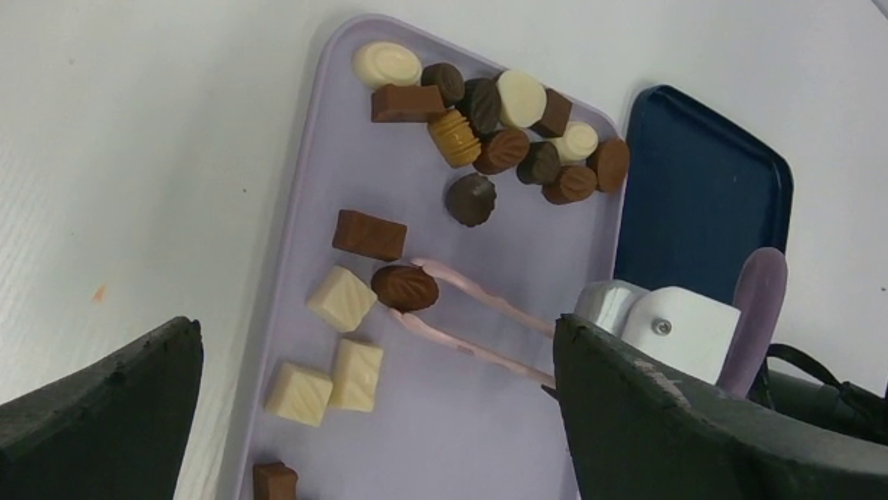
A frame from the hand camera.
1. Would a person carrying the dark oval chocolate @ (x=406, y=288) over to the dark blue lid @ (x=712, y=184) have to move it toward the right or the left side of the photo?
right
2. From the camera's view, to reach the dark blue lid @ (x=712, y=184), which way must the lilac tray @ (x=439, y=473) travel horizontally?
right
3. For reaching the dark oval chocolate @ (x=406, y=288), does the lilac tray @ (x=439, y=473) go up or down in the picture?
up
4. Depth from the camera, the dark blue lid @ (x=712, y=184) as reference: is the dark oval chocolate @ (x=406, y=288) closer or farther?
closer
5. Toward the dark blue lid @ (x=712, y=184) in the image: is the lilac tray @ (x=439, y=473) moved up or down?
up
